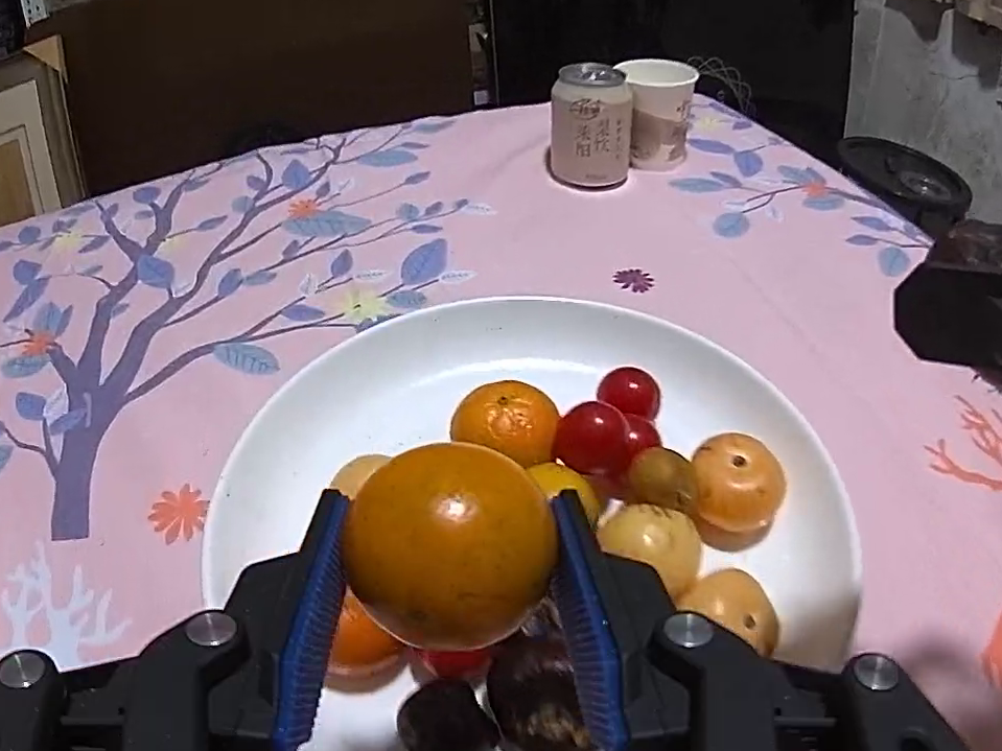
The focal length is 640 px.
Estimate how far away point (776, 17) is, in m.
1.243
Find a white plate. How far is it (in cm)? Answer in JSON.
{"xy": [390, 385], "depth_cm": 31.1}
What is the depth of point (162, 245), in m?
0.471
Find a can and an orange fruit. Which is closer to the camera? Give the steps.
Can: at (587, 98), depth ≈ 45.2 cm
Orange fruit: at (447, 537), depth ≈ 9.7 cm
Compare the depths: 9.7 < 45.2
Answer: orange fruit
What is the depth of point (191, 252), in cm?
46.1
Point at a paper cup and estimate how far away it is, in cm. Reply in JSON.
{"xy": [662, 84], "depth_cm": 46.6}
